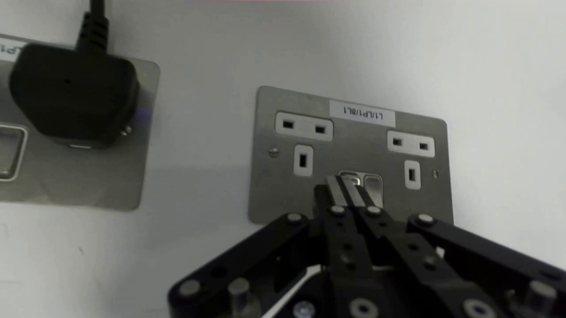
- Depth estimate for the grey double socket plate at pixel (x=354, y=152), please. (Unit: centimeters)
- approximately 20.2 cm
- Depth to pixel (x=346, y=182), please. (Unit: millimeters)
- approximately 157 mm
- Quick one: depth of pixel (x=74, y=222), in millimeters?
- approximately 151 mm
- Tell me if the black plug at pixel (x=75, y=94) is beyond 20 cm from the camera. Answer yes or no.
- no
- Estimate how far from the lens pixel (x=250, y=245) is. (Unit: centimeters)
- approximately 10.3 cm
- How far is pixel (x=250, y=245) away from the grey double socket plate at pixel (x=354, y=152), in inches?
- approximately 4.7 in
